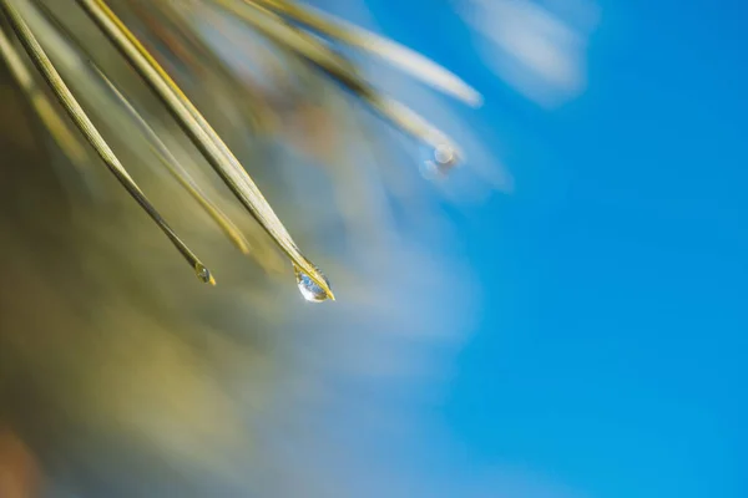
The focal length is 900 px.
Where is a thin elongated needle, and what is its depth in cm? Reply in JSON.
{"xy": [181, 171], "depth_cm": 7.5}
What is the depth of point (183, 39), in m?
0.086
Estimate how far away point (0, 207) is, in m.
0.094
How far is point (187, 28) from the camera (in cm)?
8.5
